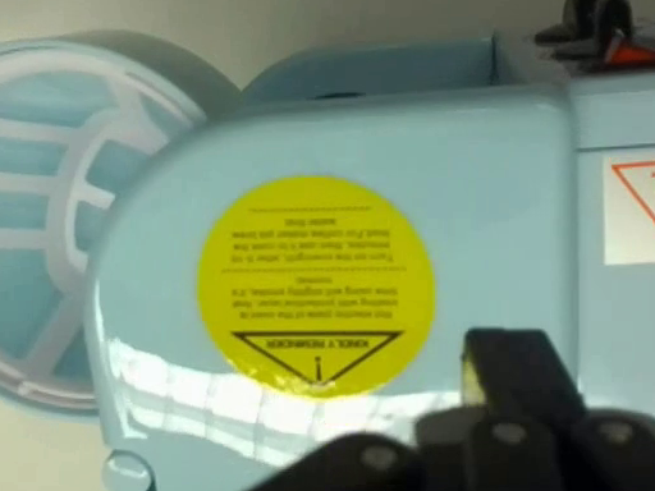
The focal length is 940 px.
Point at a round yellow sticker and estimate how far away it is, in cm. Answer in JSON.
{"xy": [316, 271], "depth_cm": 25.1}
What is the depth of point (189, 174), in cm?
24.8
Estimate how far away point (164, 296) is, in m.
0.258
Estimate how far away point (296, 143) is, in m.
0.242
